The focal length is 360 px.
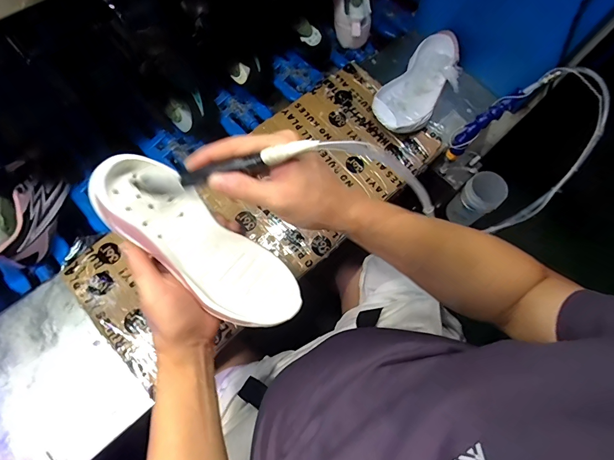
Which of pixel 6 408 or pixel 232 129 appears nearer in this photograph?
pixel 6 408

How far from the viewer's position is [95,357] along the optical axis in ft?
1.590

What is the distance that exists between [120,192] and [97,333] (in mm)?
256

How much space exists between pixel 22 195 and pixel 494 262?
0.609 m

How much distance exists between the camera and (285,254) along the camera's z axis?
557 mm

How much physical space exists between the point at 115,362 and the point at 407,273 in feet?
1.301

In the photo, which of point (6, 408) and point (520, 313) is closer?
point (520, 313)

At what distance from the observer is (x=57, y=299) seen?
1.670 feet

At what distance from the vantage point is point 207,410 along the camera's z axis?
13.89 inches

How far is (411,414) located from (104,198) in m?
0.304

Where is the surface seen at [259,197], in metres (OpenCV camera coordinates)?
(-0.040, -0.027, 0.300)

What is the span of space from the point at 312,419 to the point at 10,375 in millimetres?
425

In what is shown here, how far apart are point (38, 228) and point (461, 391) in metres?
0.585

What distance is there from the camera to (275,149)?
289 millimetres

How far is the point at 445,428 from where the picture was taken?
0.221 meters

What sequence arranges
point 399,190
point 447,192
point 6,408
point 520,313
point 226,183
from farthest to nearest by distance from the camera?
point 447,192, point 399,190, point 6,408, point 520,313, point 226,183

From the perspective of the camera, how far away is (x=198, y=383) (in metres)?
0.355

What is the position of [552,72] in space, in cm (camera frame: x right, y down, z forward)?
(35.2, -22.6, 51.9)

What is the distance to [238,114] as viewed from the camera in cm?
67.7

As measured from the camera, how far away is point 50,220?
548mm

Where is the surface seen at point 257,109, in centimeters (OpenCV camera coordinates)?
(-9.5, -23.3, 69.9)

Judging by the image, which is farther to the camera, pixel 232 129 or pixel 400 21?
pixel 400 21

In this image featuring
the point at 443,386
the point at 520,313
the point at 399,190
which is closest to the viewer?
the point at 443,386
